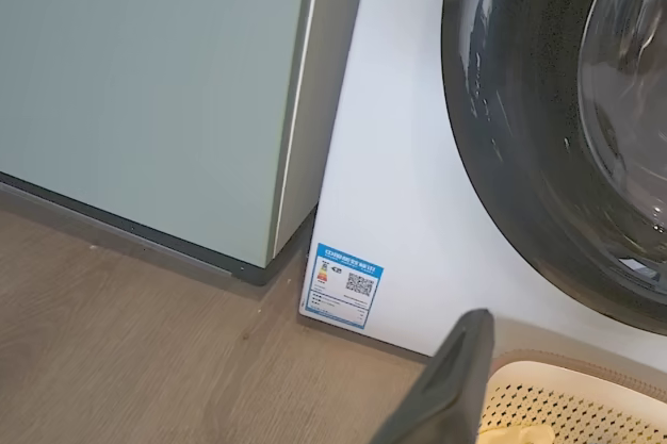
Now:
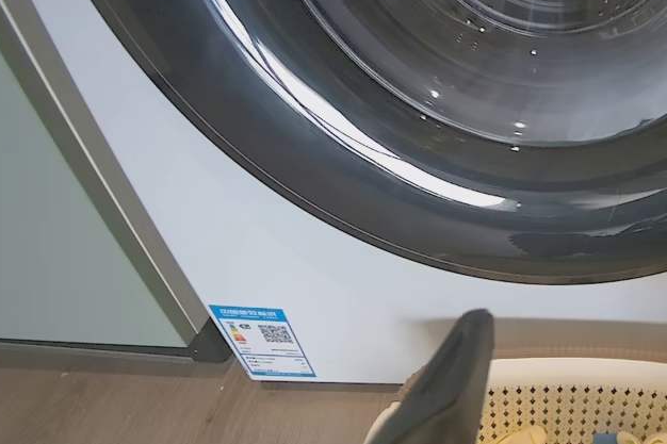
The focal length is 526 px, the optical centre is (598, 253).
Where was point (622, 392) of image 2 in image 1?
[622, 416]
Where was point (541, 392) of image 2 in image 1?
[557, 397]
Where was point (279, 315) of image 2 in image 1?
[377, 272]
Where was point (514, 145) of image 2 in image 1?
[655, 223]
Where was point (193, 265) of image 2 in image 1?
[336, 212]
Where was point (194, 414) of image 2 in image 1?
[229, 328]
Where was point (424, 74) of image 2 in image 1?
[617, 157]
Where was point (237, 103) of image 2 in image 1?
[500, 135]
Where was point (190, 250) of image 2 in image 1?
[345, 201]
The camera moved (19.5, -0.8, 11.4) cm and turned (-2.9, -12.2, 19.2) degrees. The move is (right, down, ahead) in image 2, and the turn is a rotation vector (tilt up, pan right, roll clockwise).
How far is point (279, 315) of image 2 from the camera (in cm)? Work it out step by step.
Match in image 1: (377, 272)
Lens distortion: small
Corrected for the turn = (377, 272) rotated by (2.9, 12.2, -19.2) degrees = (511, 295)
Parallax in x = 511 − 279 = 232 px
Pixels from centre = 511 − 598 = -87 px
Depth = (focal length × move right − pixels from centre × move ahead) / parallax = (526 × 19.5 − (-87) × 11.4) / 232 = (10257 − (-991.8)) / 232 = 11248.8 / 232 = 48.5 cm
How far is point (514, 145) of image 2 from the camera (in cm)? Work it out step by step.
Match in image 1: (655, 223)
Lens distortion: small
Corrected for the turn = (655, 223) rotated by (2.9, 12.2, -19.2) degrees = (753, 157)
Parallax in x = 753 − 514 = 239 px
Pixels from centre = 753 − 598 = 155 px
Depth = (focal length × move right − pixels from centre × move ahead) / parallax = (526 × 19.5 − 155 × 11.4) / 239 = (10257 − 1767) / 239 = 8490 / 239 = 35.5 cm
